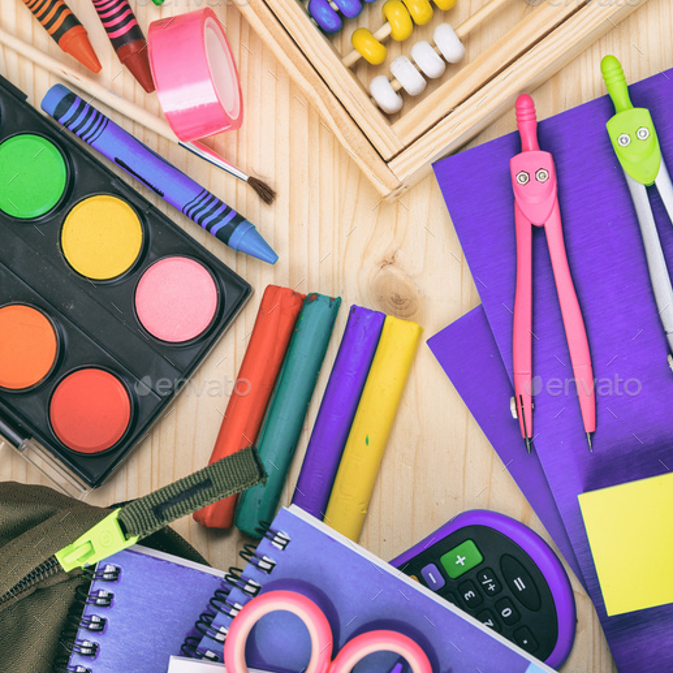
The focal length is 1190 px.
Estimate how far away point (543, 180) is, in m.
0.411
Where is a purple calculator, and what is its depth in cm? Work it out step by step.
Location: (500, 581)
Opposite edges: (431, 534), (574, 633)
Span in pixels = sqrt((574 - 431)**2 + (633 - 534)**2) = 174 px
Real span ~ 6.0 cm
Depth = focal length * real span / span in pixels = 1190 * 6.0 / 174 = 41.0 cm
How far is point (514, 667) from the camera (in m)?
0.376
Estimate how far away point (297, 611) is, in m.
0.370
